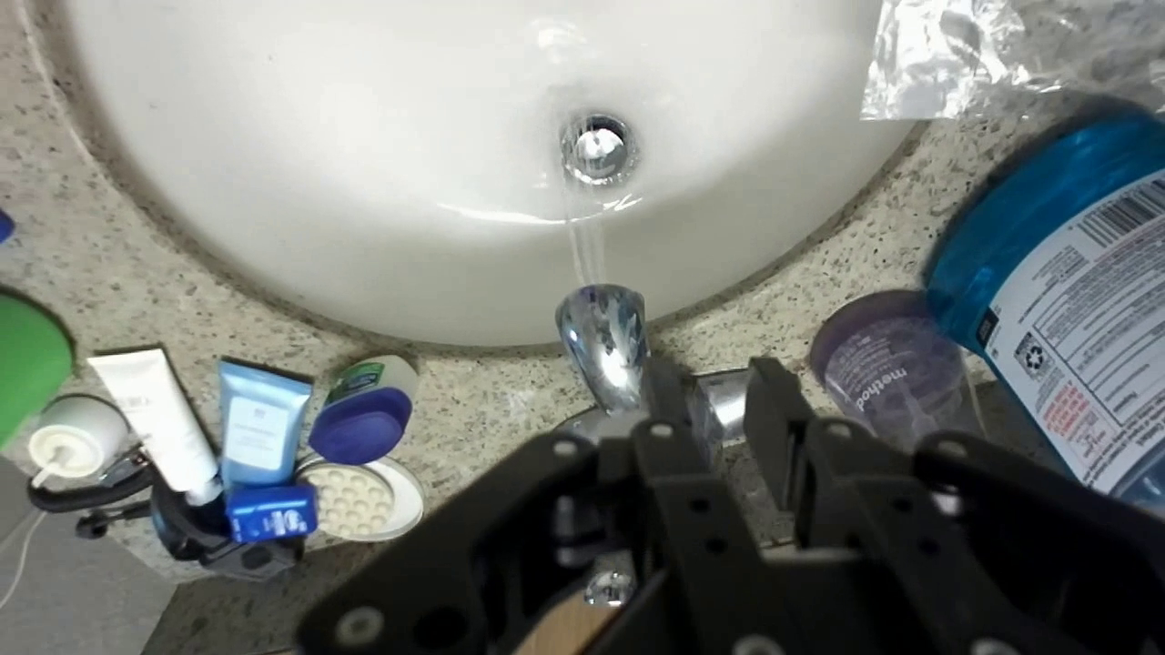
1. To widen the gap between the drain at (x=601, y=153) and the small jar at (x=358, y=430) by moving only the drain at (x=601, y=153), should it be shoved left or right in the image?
Right.
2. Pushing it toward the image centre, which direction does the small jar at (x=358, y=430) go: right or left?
Right.
